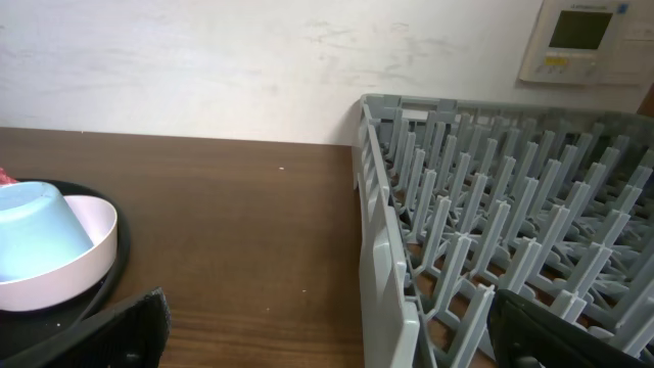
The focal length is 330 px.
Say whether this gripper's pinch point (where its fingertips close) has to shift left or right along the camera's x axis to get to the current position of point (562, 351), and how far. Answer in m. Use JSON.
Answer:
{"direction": "right", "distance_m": 0.048}

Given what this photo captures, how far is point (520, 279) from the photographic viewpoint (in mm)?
269

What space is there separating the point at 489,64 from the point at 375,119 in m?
0.213

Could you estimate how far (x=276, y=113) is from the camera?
0.595 m

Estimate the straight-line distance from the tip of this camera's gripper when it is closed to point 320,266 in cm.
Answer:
25.7

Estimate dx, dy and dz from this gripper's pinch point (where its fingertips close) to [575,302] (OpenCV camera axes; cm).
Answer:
(16.0, 4.1, 11.4)

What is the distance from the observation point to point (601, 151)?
528 millimetres

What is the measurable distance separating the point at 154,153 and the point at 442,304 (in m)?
0.494

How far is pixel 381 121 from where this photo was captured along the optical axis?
1.802ft

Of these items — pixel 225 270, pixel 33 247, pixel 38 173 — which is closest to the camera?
pixel 33 247

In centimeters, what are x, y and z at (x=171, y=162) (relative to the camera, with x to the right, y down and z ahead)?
(-24.6, -3.3, 53.1)

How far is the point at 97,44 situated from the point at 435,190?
1.938 feet

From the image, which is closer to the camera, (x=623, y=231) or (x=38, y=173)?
(x=623, y=231)

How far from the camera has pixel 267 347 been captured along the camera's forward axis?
0.265 metres

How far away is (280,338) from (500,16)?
1.801 feet

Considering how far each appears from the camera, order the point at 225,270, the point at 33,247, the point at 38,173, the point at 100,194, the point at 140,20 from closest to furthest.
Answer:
the point at 33,247, the point at 225,270, the point at 100,194, the point at 38,173, the point at 140,20

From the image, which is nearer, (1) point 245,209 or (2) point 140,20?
(1) point 245,209

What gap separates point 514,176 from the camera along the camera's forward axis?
1.590 ft

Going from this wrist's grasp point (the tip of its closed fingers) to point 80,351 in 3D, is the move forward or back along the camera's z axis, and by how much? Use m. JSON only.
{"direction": "back", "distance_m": 0.032}

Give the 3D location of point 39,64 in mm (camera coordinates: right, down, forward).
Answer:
(-484, -200, 559)

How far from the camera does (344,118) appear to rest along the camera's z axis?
0.597 meters

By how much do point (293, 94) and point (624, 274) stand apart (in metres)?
0.504

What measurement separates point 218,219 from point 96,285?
141 mm

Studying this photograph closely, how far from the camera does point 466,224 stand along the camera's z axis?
0.375 metres

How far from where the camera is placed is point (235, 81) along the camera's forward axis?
56.7cm

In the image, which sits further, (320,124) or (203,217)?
(320,124)

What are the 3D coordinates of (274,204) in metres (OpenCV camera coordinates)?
(-0.066, 0.030, 0.442)
